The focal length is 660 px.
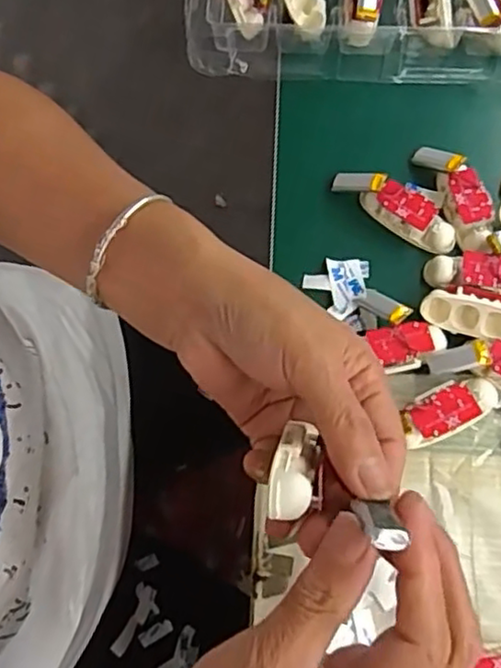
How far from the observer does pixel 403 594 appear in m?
0.230

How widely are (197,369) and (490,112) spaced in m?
0.290

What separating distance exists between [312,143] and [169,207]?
6.23 inches

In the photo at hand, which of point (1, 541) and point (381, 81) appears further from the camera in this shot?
point (381, 81)

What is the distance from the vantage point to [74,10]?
1.401 metres

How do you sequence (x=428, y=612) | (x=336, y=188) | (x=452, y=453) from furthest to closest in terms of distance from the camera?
(x=336, y=188) > (x=452, y=453) > (x=428, y=612)

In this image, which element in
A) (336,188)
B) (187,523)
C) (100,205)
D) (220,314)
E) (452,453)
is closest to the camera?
(220,314)

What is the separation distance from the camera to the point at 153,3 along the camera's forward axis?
1375 mm

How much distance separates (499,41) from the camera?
43.0 cm

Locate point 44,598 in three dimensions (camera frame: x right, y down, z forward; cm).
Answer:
(-11.9, 15.2, 39.4)

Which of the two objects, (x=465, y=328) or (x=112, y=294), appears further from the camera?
(x=465, y=328)

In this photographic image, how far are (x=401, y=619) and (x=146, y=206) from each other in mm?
206

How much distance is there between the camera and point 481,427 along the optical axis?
1.253 ft

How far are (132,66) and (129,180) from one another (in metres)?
1.208

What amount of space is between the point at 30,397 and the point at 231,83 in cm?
115.5

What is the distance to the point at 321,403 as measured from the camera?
0.260 metres

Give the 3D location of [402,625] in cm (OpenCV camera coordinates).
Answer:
(5.0, 9.6, 22.8)

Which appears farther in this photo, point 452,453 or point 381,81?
point 381,81

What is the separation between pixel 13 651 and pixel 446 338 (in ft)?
0.997

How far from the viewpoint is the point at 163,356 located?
23.64 inches

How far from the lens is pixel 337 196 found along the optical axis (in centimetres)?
42.5

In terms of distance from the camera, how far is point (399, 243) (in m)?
0.415

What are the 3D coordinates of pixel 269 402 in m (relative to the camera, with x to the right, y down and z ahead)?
(0.009, 0.032, 0.317)
